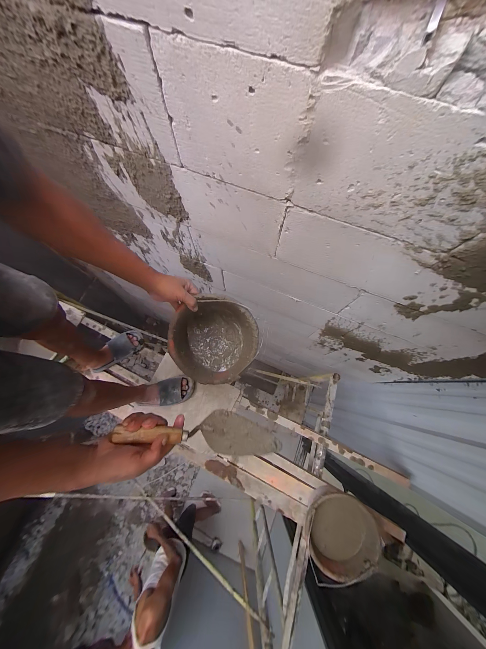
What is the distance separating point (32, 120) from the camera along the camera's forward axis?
1.796ft

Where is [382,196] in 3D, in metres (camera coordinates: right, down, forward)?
(0.251, -0.230, 0.375)

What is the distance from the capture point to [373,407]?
1.439m

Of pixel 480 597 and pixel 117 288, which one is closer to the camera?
pixel 480 597

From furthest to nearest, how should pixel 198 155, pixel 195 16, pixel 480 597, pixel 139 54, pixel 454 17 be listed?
pixel 480 597 → pixel 198 155 → pixel 139 54 → pixel 195 16 → pixel 454 17

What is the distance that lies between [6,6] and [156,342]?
2.544 m

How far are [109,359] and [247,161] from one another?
40.05 inches

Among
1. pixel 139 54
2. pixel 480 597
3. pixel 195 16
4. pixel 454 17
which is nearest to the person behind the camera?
pixel 454 17

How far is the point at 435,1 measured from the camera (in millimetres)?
217

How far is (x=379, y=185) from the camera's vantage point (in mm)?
360

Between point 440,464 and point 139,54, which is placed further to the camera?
point 440,464

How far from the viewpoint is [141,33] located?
30.5cm

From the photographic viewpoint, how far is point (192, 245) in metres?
0.793

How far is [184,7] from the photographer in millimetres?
267

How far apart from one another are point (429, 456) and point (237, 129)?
4.493 feet

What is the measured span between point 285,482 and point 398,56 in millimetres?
1194

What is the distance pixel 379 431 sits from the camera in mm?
1302

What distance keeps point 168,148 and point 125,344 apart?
880 mm

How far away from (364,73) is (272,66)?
120 millimetres

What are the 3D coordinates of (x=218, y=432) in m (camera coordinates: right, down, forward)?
(-0.051, 0.224, 0.433)

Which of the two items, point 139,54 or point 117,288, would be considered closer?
point 139,54

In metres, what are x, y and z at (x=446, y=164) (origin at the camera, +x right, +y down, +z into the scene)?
(0.295, -0.232, 0.302)

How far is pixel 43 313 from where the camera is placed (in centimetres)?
56.1
